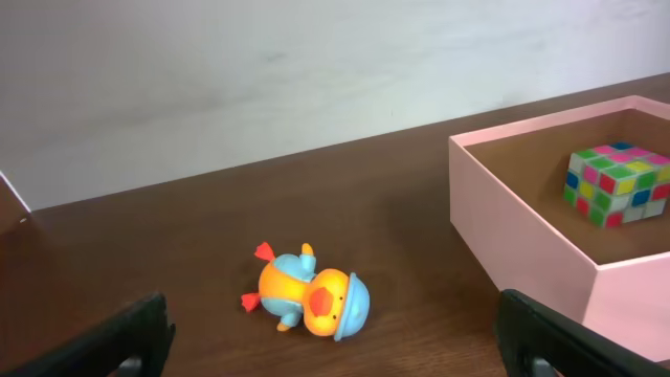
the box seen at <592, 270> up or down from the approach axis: Down.
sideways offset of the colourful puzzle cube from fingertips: Right 10 inches.
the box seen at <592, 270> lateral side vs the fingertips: Right.
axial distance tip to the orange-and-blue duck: 5 inches.
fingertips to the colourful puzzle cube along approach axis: 8 inches.
